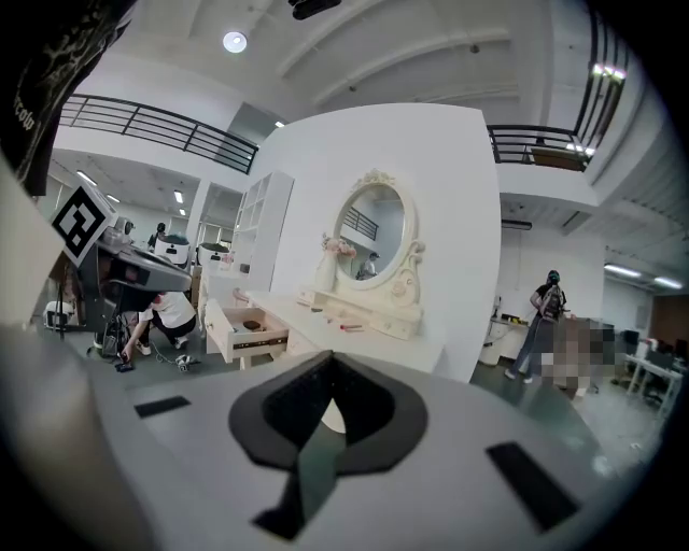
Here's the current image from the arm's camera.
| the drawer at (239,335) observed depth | 48.3 centimeters |
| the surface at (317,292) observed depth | 93.6 centimeters |
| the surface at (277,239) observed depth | 159.5 centimeters |
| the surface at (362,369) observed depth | 8.2 centimeters |
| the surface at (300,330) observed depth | 53.2 centimeters |
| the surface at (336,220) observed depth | 102.8 centimeters |
